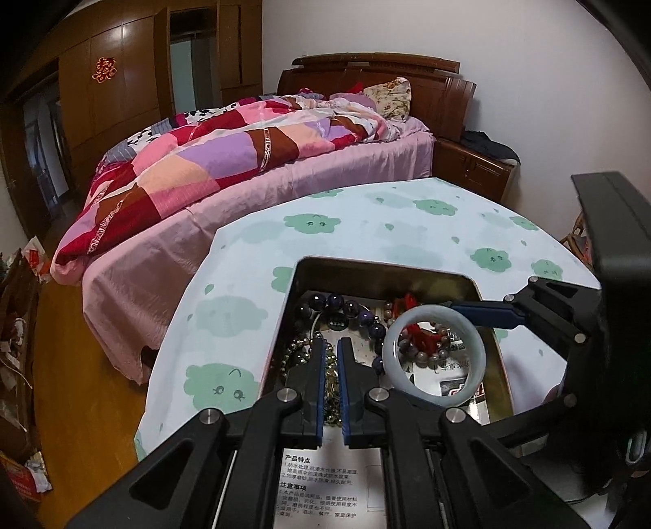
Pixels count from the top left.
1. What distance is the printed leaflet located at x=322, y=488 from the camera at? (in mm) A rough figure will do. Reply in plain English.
About 107mm.
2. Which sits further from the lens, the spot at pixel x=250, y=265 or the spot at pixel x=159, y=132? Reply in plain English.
It's the spot at pixel x=159, y=132.
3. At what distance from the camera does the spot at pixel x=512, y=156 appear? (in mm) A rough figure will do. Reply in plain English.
I'd say 1122mm.
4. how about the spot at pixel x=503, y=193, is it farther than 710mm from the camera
Yes.
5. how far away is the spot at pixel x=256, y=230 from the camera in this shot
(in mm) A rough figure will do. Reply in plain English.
Looks like 279mm.
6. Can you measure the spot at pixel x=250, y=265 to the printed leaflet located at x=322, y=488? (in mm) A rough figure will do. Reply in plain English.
I get 202mm.
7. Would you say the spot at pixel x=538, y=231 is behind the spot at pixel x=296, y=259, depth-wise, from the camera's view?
Yes.
